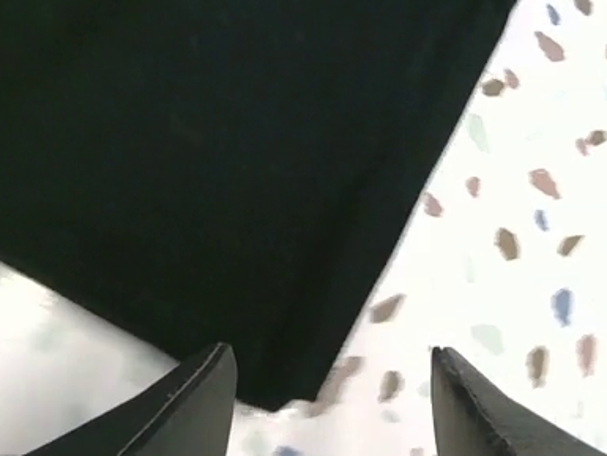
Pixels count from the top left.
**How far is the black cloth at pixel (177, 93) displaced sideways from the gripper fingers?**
Left: 0.059 m

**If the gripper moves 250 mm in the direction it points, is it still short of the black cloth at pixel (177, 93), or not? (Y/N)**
N

